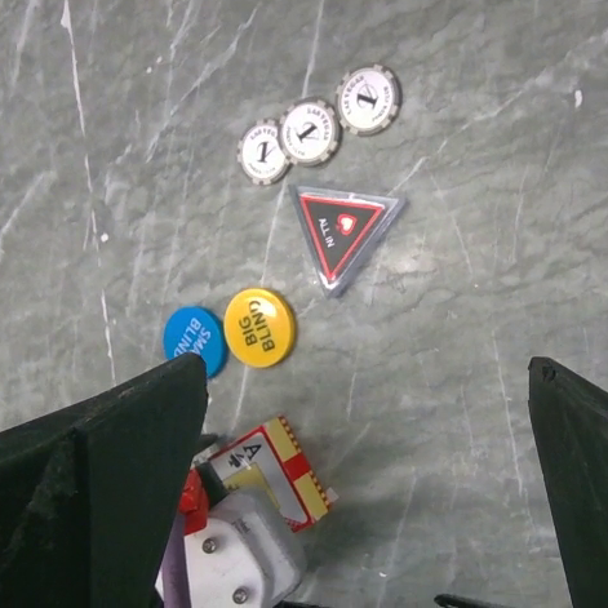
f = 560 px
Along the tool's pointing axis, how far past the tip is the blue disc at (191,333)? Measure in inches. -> Something like 5.4 inches.
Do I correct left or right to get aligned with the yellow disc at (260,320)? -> Left.
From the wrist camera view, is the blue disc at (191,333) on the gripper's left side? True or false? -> True
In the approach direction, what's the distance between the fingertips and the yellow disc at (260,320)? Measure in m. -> Estimated 0.131 metres.
